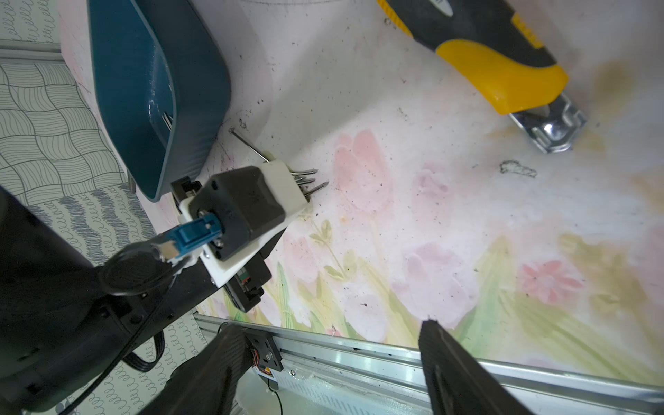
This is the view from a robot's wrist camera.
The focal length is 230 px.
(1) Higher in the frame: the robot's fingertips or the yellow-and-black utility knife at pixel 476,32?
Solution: The yellow-and-black utility knife at pixel 476,32
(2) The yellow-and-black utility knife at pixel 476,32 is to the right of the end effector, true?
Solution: Yep
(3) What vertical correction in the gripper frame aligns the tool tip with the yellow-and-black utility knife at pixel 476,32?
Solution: Up 4.2 in
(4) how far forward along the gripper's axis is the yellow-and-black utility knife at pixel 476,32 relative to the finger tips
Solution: 2.8 in
